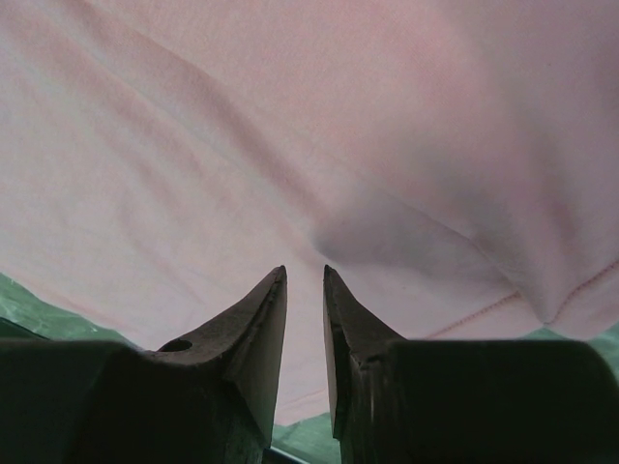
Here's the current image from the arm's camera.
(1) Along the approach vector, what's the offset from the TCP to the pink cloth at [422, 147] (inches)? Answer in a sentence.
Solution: Ignoring sideways offset, the pink cloth at [422, 147] is ahead of the fingertips along the gripper's pointing direction by 0.6 in.
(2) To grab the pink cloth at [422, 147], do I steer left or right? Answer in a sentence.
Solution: To line up with the pink cloth at [422, 147], the gripper must shift right.
